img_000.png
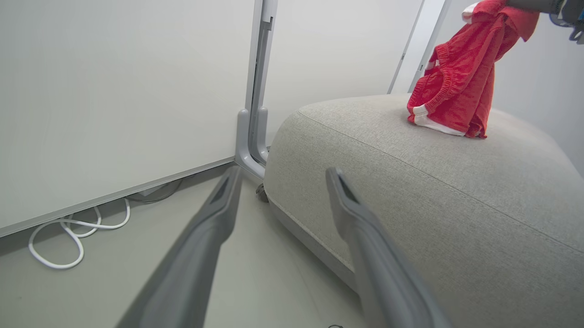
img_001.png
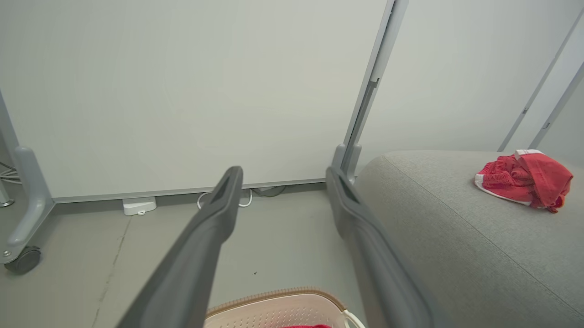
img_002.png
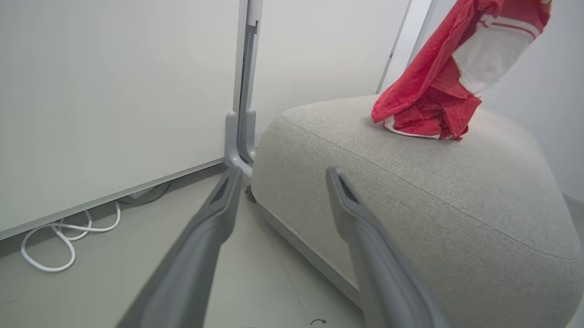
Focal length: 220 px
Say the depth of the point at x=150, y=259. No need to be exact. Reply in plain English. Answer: From the viewpoint of this photo, the point at x=150, y=259 is 490 millimeters away.
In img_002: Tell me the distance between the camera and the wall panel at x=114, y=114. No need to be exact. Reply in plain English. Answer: From the lens, the wall panel at x=114, y=114 is about 462 millimeters away.
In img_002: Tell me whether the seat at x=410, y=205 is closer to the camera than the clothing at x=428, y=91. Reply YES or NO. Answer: YES.
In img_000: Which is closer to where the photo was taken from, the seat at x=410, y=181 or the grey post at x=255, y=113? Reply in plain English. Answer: Of the two, the seat at x=410, y=181 and the grey post at x=255, y=113, the one nearest the camera is the seat.
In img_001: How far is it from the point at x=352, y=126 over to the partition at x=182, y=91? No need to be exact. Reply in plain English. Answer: A string stretched from the point at x=352, y=126 to the partition at x=182, y=91 would measure 583 millimeters.
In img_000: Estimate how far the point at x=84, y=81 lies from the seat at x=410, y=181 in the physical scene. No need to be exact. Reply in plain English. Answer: A string stretched from the seat at x=410, y=181 to the point at x=84, y=81 would measure 568 millimeters.
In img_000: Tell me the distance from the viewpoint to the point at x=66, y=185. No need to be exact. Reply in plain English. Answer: From the lens, the point at x=66, y=185 is about 432 millimeters away.
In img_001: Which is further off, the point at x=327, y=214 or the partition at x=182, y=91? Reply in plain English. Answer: Looking at the point at x=327, y=214 and the partition at x=182, y=91, the one further back is the point at x=327, y=214.
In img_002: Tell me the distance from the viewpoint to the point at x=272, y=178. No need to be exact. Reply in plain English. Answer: From the lens, the point at x=272, y=178 is about 484 millimeters away.
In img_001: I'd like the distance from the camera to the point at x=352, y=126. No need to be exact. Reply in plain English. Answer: The camera sees the point at x=352, y=126 at a depth of 848 millimeters.
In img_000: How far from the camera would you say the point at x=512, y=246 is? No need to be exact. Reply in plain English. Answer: Relative to the camera, the point at x=512, y=246 sits at a depth of 240 millimeters.
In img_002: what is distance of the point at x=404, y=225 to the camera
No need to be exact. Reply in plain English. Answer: The camera depth at the point at x=404, y=225 is 308 millimeters.
